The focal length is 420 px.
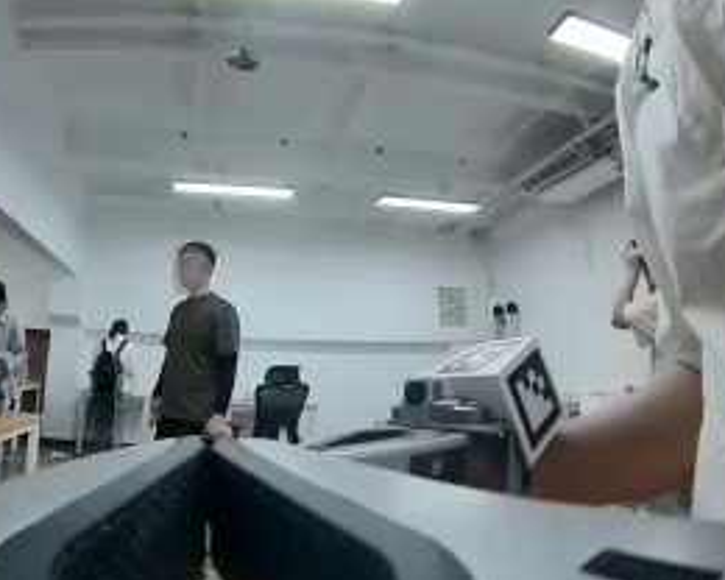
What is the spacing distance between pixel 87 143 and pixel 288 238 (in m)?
2.77

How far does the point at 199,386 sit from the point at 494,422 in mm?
2021

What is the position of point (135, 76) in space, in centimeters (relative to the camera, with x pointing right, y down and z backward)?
(-183.0, -185.1, -293.6)

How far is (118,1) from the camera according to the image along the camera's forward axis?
221.4cm

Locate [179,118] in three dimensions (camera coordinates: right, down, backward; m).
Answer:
(-1.689, -1.687, -3.607)

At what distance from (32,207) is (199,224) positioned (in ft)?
7.69

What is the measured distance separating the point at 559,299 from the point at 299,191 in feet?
11.20

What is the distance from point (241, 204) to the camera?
16.690 feet

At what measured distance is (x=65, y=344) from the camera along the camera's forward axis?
4178mm

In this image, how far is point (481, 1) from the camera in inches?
114.24

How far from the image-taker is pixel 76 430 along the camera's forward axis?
4.12 m

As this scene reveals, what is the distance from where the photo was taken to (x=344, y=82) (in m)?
3.51

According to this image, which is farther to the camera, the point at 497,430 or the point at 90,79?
the point at 90,79

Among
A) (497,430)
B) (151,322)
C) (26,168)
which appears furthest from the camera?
(151,322)

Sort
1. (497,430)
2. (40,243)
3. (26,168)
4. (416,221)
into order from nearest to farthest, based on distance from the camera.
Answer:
(497,430) → (26,168) → (40,243) → (416,221)

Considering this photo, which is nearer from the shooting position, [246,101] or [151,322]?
[246,101]

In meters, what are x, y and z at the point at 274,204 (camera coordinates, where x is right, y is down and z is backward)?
(-1.065, -1.070, -5.199)

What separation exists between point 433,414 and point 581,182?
4.93 metres

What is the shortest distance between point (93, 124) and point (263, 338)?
3.22 meters

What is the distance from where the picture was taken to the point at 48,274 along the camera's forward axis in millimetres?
4256

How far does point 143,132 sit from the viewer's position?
3700mm

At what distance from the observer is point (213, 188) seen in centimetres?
380.4

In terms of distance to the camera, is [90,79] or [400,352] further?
[400,352]
